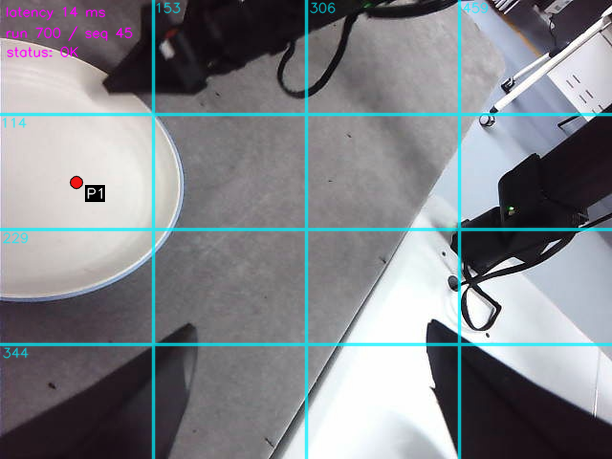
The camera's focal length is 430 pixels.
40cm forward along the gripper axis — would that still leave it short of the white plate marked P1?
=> No
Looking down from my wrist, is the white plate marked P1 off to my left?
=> Yes
